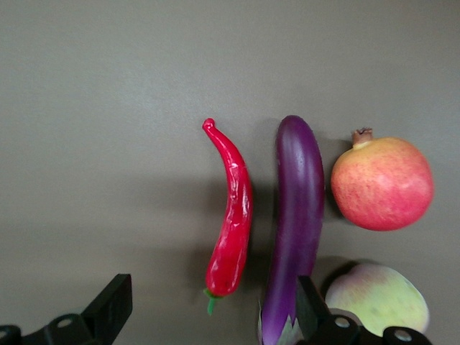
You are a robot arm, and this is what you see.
**Question:** Should a rope on the pomegranate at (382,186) be pulled leftwards to centre it in the frame?
**Answer:** yes

**Question:** In pixel coordinates, is x of the eggplant minus x of the pomegranate positive or negative?
**Answer:** negative

**Question:** To drag the eggplant away from the chili at (226,266), should I pull it rightward in the picture?
**Answer:** yes

**Question:** If objects in the photo were listed from top to bottom, which of the eggplant or the chili at (226,266) would come later?
**Answer:** the chili

**Question:** With y measured upward from the image's bottom edge, which of the eggplant or the chili at (226,266) comes first when sorting by y descending?
**Answer:** the eggplant

